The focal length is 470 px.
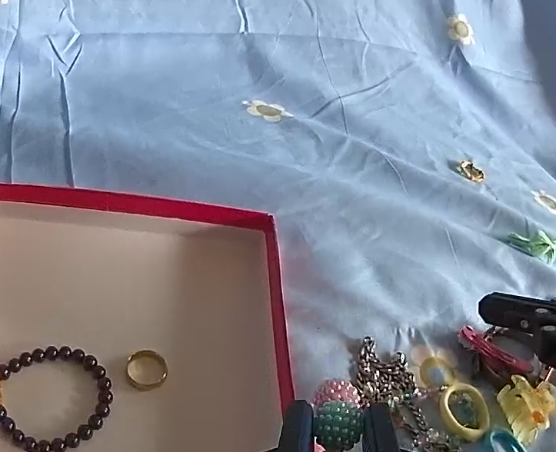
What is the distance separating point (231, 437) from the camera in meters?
0.220

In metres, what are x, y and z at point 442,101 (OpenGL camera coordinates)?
(0.207, 0.166, -0.574)

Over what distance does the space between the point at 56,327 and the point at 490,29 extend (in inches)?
27.06

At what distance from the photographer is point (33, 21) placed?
402 millimetres

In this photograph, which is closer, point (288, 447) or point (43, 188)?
point (288, 447)

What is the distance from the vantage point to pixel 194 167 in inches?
14.51

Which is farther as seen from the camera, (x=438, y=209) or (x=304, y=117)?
(x=304, y=117)

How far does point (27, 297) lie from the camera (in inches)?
10.05

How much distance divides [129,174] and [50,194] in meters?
0.075

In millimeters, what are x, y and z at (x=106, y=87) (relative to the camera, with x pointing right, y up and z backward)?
(-171, 141, -438)

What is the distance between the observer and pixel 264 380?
0.251 metres

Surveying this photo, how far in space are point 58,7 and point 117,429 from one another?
1.361 feet

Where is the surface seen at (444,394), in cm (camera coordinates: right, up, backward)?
(9.7, -9.8, -25.3)

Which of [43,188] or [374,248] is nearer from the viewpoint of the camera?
[43,188]

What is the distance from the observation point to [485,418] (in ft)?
0.809

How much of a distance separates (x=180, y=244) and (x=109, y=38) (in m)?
0.273

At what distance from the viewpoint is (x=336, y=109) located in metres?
0.500

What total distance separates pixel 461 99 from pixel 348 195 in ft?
1.065

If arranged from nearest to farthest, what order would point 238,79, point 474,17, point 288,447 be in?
point 288,447 < point 238,79 < point 474,17

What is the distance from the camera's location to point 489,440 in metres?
0.231

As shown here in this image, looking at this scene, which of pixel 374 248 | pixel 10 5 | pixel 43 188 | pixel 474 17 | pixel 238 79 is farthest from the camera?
pixel 474 17

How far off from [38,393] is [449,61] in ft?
2.005

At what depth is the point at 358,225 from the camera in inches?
14.40
